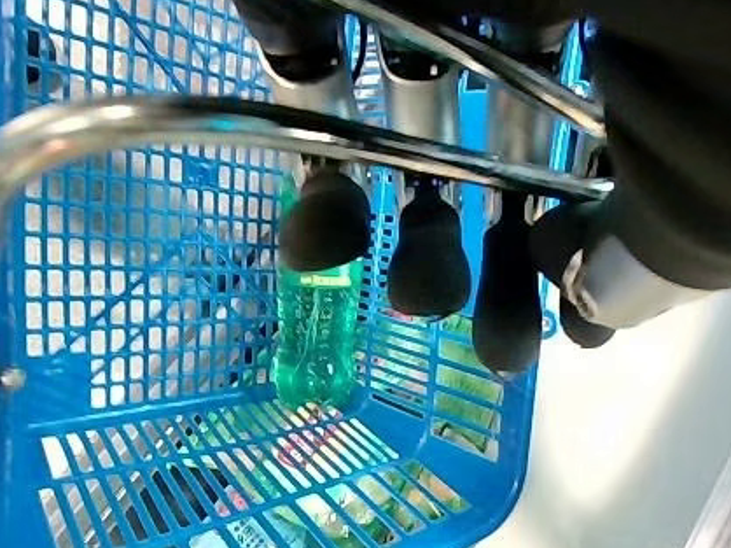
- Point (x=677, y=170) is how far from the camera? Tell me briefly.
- 62 mm from the camera.
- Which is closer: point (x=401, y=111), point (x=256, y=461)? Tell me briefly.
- The closer one is point (x=401, y=111).
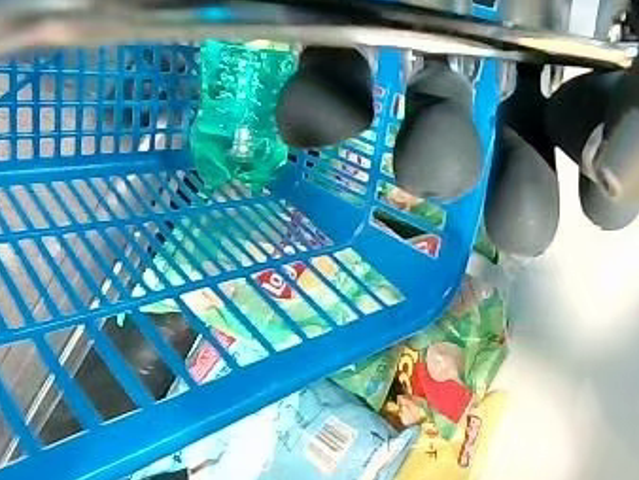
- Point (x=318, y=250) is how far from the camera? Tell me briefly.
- 328 mm from the camera.
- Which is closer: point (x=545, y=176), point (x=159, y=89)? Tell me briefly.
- The closer one is point (x=545, y=176).
